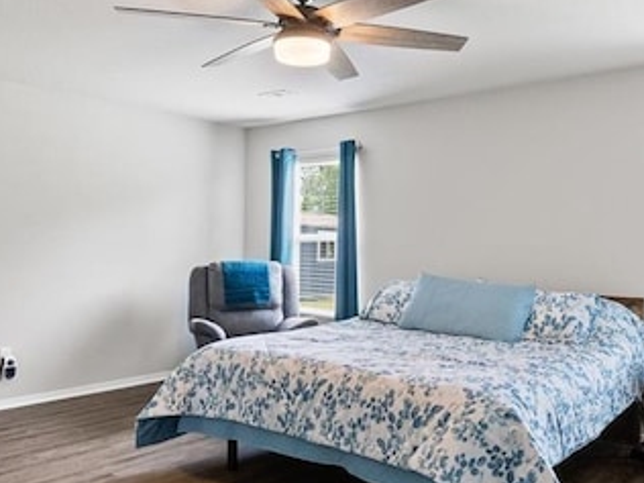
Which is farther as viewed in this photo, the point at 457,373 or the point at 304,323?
the point at 304,323

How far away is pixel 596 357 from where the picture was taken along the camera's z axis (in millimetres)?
3301

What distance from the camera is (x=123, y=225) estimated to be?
570cm

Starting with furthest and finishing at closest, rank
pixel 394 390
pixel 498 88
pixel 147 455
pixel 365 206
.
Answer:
pixel 365 206
pixel 498 88
pixel 147 455
pixel 394 390

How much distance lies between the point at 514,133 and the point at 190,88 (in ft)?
8.38

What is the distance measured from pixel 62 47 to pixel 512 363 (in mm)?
3349

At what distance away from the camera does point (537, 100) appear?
14.8 feet

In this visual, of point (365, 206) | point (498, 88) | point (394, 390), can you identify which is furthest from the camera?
point (365, 206)

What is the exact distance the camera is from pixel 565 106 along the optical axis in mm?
4350

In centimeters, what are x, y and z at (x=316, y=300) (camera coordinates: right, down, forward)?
(-3, 59, 616)

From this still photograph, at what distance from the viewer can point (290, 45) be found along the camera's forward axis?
2896mm

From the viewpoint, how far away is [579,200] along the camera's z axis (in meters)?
4.27

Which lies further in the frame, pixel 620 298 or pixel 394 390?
pixel 620 298

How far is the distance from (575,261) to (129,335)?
391cm

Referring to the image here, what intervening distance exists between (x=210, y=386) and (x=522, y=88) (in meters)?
3.10

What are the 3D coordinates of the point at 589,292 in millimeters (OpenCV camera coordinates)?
(1881, 359, 4196)

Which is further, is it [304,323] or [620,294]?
[304,323]

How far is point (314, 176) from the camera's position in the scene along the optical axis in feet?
20.3

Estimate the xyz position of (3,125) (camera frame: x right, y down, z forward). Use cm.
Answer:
(-241, -88, 494)

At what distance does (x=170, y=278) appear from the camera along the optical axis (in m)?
6.09

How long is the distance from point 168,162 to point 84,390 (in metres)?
2.18

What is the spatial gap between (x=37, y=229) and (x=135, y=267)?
0.94 meters

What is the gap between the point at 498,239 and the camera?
185 inches
